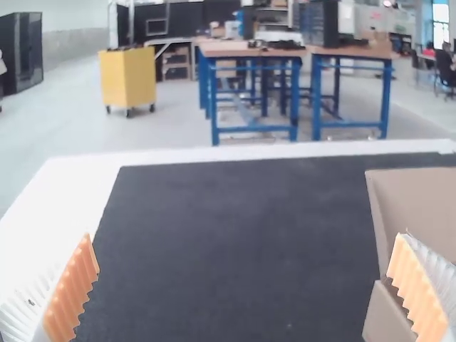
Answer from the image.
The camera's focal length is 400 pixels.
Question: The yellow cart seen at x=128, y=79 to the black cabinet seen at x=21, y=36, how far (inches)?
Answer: 144.5 in

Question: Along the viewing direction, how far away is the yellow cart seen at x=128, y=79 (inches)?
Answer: 168.1 in

